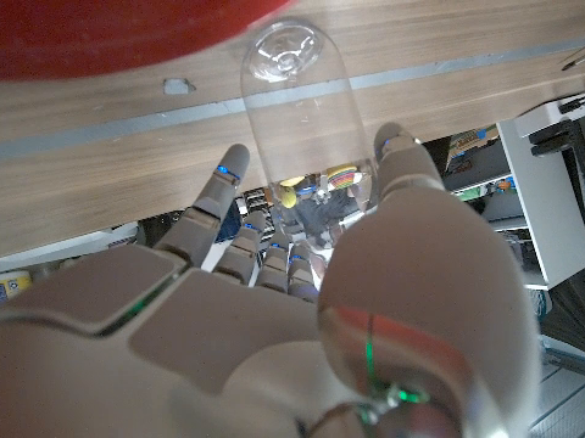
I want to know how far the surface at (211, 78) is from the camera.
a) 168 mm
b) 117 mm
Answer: a)
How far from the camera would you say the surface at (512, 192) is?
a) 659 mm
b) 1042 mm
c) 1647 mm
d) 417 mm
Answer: c)
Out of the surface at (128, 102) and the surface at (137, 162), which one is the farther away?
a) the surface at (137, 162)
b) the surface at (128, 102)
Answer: a)
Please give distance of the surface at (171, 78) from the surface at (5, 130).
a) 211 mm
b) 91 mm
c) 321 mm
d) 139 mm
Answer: b)
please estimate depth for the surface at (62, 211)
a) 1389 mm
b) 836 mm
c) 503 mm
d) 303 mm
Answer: d)
